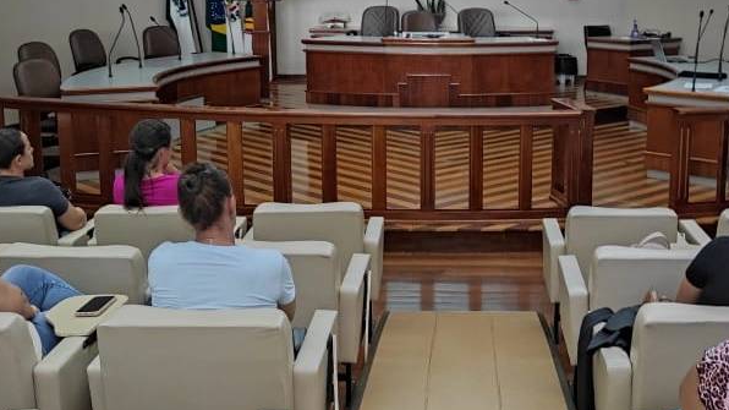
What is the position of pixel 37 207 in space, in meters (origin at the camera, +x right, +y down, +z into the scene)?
(-1.25, 0.01, 4.10)

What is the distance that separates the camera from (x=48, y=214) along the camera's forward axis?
4052 mm

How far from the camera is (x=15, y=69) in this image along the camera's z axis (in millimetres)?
8220

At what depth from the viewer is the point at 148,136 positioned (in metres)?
4.32

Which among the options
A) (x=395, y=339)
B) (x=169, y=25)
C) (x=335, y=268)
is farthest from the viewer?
(x=169, y=25)

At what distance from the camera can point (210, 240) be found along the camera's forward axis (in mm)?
3194

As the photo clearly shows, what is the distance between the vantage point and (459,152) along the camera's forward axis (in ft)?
28.4

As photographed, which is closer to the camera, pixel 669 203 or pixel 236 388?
pixel 236 388

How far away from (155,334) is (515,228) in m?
3.52

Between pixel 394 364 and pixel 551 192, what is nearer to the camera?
pixel 394 364

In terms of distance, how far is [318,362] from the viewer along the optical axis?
9.68ft

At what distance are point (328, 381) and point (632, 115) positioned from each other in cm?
741

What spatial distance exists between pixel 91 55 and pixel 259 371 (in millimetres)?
7989

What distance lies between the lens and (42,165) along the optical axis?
7.12 meters

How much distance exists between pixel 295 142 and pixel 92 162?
1.89 m

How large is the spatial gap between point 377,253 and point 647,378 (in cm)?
202

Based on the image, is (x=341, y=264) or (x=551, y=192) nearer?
(x=341, y=264)

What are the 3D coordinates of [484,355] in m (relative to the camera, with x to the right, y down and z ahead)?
(0.51, 0.64, 4.36)

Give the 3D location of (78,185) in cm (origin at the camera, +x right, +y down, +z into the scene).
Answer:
(-180, -12, 673)

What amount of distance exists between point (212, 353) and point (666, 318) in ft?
3.85

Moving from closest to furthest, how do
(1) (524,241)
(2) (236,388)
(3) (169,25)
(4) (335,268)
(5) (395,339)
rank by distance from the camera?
(2) (236,388) → (4) (335,268) → (5) (395,339) → (1) (524,241) → (3) (169,25)

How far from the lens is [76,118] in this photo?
25.2 feet

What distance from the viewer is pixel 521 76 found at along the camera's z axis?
10574 mm
